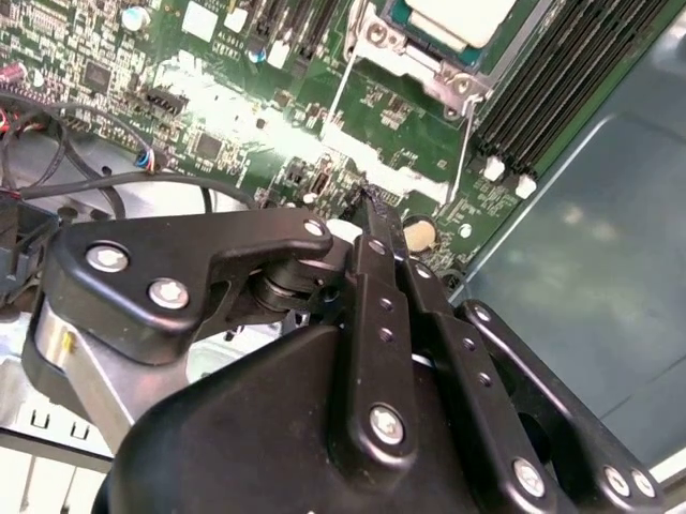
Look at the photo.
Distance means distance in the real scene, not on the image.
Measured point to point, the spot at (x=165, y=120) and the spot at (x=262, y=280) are 14.0 centimetres apart.
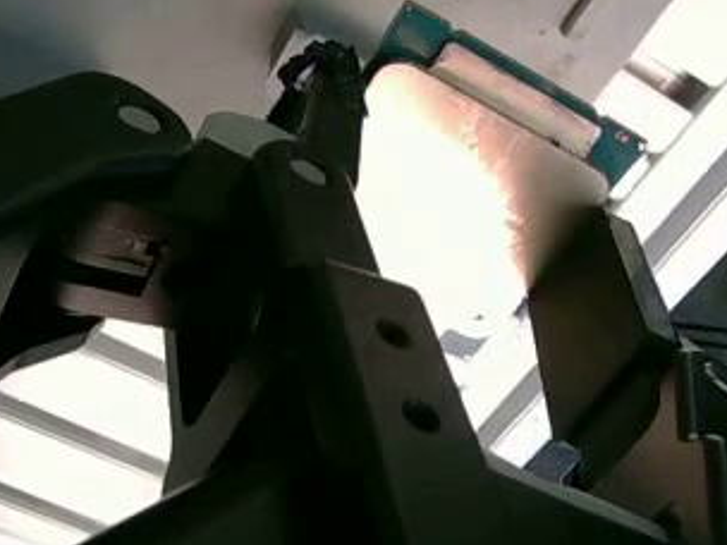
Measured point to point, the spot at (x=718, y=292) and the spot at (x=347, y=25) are 118.7 centimetres apart.
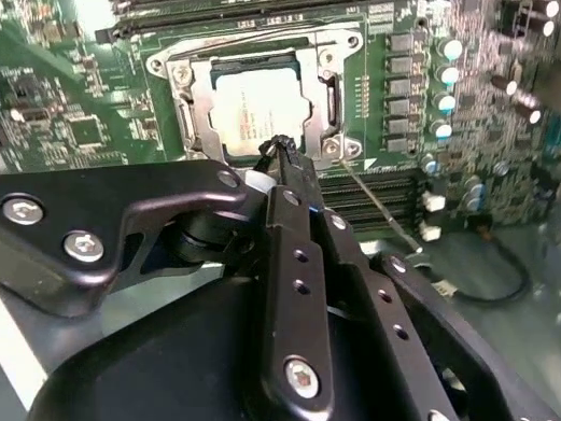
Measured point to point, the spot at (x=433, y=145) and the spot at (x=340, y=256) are 14.7 centimetres apart.
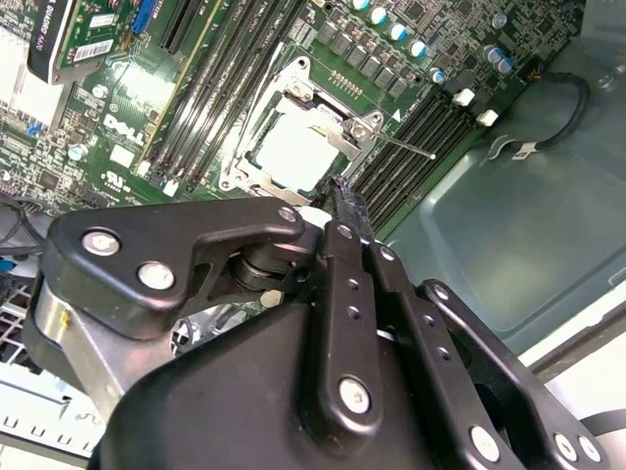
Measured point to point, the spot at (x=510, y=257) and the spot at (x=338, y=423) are 15.8 centimetres apart.
